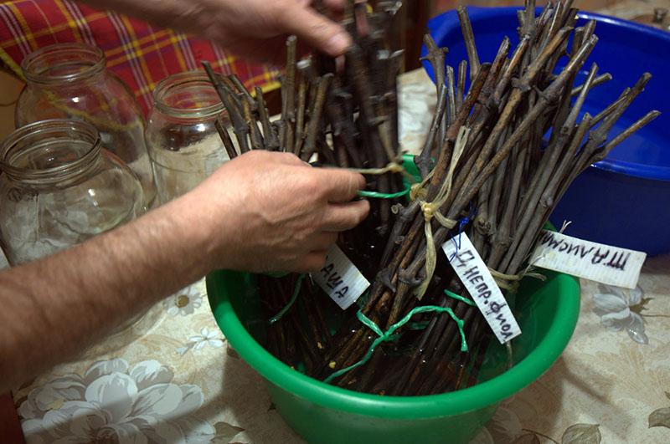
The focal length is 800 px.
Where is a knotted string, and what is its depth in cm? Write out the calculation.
Position in the image: (435, 211)
Edge pixels: (418, 297), (461, 126)
Span in pixels = √((461 - 418)² + (297 - 126)²) = 176 px
True span ≈ 15.5 cm
Depth = focal length · true span / span in pixels = 800 · 15.5 / 176 = 70.5 cm
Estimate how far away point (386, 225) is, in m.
0.759
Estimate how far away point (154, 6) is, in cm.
81.3
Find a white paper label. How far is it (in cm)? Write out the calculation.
Position in the image: (588, 259)
Edge pixels: (535, 247), (639, 271)
Span in pixels = √((639 - 535)² + (271 - 247)²) = 107 px
True span ≈ 9.3 cm
Depth = focal length · true span / span in pixels = 800 · 9.3 / 107 = 69.5 cm
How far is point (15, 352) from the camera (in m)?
0.570
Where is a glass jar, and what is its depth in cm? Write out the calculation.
Position in the image: (87, 102)
Edge pixels: (30, 53), (154, 186)
Span in pixels = √((154 - 30)² + (186 - 53)²) = 182 px
True span ≈ 21.0 cm
Depth = focal length · true span / span in pixels = 800 · 21.0 / 182 = 92.3 cm
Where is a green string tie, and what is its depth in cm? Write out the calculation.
Position in the image: (392, 330)
Edge pixels: (325, 379), (454, 313)
Span in pixels = √((454 - 325)² + (379 - 313)²) = 145 px
True span ≈ 13.0 cm
Depth = focal length · true span / span in pixels = 800 · 13.0 / 145 = 71.7 cm
